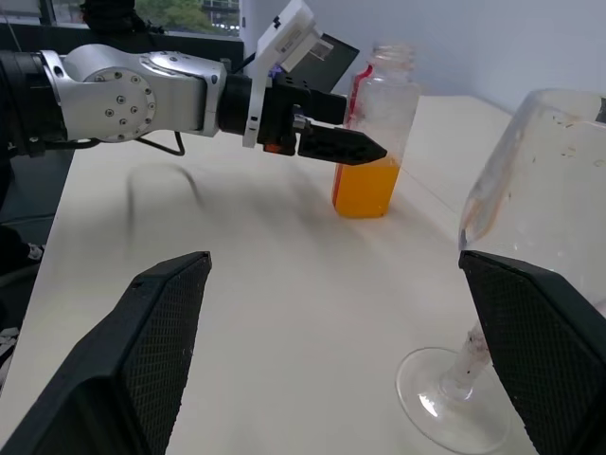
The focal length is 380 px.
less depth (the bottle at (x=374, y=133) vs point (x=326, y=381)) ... Point (x=326, y=381).
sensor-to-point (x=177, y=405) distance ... 7.6 cm.
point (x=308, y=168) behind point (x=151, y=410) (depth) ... 38.8 cm.
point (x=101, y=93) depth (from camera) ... 27.1 cm.
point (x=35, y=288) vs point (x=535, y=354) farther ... Point (x=35, y=288).
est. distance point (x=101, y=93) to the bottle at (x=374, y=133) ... 22.3 cm.
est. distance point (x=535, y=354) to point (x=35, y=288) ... 29.9 cm.
